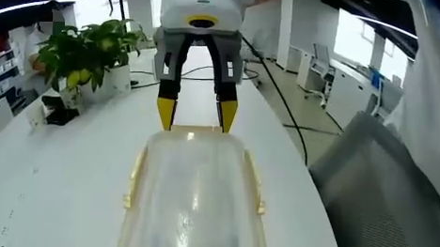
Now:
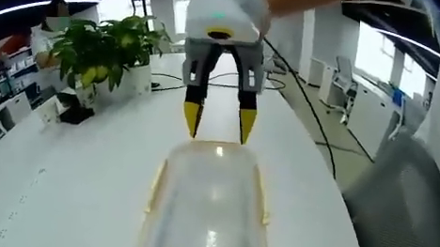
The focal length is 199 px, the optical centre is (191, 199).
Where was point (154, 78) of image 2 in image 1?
[133, 76]
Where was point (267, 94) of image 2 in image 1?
[244, 84]
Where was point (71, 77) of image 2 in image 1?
[55, 80]
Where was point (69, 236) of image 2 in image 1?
[68, 224]
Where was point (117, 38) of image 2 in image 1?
[99, 43]
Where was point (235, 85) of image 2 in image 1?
[210, 78]
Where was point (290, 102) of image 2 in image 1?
[264, 91]
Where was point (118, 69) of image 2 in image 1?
[100, 70]
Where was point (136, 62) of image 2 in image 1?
[116, 63]
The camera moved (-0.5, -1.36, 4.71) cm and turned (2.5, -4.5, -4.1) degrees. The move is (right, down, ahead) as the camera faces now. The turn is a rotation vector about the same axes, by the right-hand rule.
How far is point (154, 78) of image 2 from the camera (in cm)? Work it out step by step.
Same point in image 1: (133, 76)
Lens distortion: too large to triangulate
Estimated depth ≈ 75.2 cm
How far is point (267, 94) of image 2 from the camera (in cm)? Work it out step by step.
Same point in image 1: (244, 84)
Lens distortion: too large to triangulate
Estimated depth ≈ 59.7 cm
